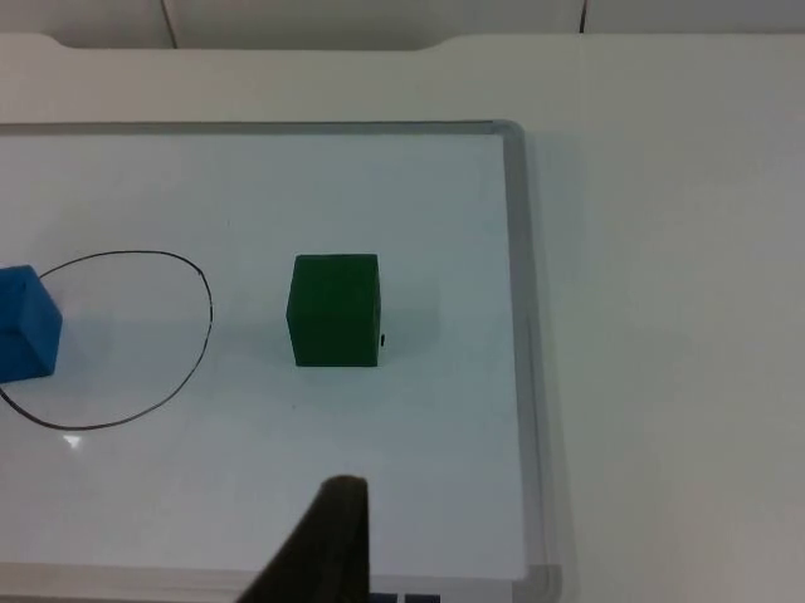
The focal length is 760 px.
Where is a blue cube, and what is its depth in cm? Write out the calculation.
Position in the image: (25, 341)
Edge pixels: (31, 268), (31, 378)
Span in the image = 378 − 268 = 110 px
True span ≈ 6.6 cm
Distance = focal length × true span / span in the image = 760 × 6.6 / 110 = 45.6 cm
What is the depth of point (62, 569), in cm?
39.0
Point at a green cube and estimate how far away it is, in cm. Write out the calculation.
Position in the image: (336, 310)
Edge pixels: (333, 254), (333, 366)
Span in the image = 366 − 254 = 112 px
True span ≈ 6.6 cm
Distance = focal length × true span / span in the image = 760 × 6.6 / 112 = 44.8 cm
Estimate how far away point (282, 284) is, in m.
0.508
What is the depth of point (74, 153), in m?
0.614
